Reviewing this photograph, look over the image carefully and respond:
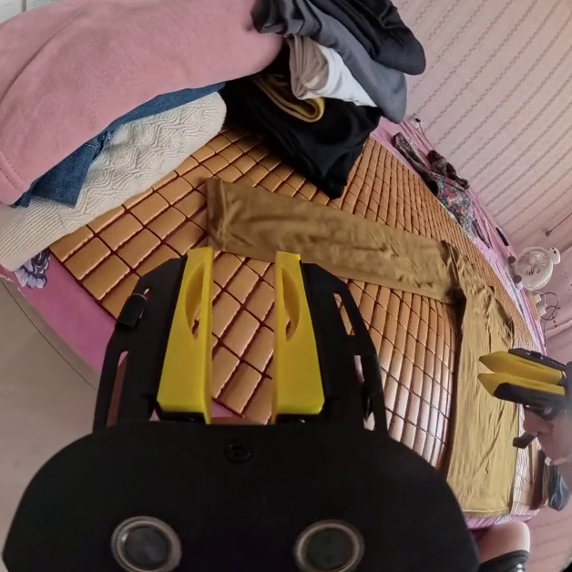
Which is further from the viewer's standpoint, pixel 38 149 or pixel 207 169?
pixel 207 169

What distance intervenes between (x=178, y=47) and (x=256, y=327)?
23.1 cm

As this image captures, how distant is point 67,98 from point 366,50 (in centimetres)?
35.5

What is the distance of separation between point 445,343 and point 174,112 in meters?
0.473

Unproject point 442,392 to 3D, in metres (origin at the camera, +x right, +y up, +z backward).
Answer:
(0.221, -0.153, -0.315)

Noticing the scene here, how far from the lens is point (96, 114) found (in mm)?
105

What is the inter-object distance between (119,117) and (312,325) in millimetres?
196

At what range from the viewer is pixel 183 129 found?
20.1cm

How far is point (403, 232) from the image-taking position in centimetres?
44.7

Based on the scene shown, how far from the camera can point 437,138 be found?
1373mm

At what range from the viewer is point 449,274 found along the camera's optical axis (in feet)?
1.585

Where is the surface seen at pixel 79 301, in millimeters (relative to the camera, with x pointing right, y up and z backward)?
(-155, -17, -155)

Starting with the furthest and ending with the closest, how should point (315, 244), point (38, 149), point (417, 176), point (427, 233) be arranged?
point (417, 176), point (427, 233), point (315, 244), point (38, 149)

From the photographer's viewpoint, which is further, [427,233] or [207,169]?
[427,233]

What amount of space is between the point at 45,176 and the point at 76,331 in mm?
126

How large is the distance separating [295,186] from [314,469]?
13.21 inches

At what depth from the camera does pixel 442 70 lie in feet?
3.434

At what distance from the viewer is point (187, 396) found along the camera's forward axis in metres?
0.063

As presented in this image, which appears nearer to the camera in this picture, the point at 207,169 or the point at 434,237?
the point at 207,169

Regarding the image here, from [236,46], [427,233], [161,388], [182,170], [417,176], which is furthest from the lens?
[417,176]

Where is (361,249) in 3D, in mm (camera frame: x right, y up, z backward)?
(104, 48, -343)

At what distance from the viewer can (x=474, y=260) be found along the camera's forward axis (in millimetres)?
691

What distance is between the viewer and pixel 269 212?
28.1 cm
